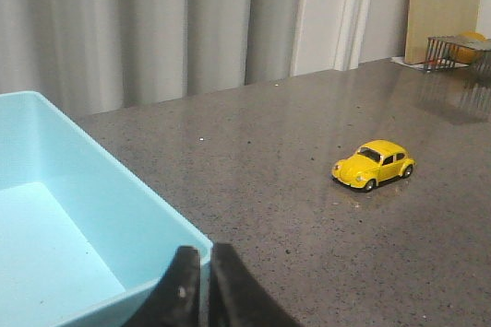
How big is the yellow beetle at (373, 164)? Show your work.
Actual size ≈ 9.0 cm
Endpoints: (335, 178), (407, 152)
Size in the image = √((407 − 335)² + (178 − 152)²) = 77 px
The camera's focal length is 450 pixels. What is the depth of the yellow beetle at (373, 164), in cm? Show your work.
Distance = focal length × actual size / size in the image = 450 × 9.0 / 77 = 52.6 cm
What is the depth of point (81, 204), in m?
0.392
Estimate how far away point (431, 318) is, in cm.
34.8
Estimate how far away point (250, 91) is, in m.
0.814
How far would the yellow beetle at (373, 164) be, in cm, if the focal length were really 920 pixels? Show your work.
Distance = focal length × actual size / size in the image = 920 × 9.0 / 77 = 107.5 cm
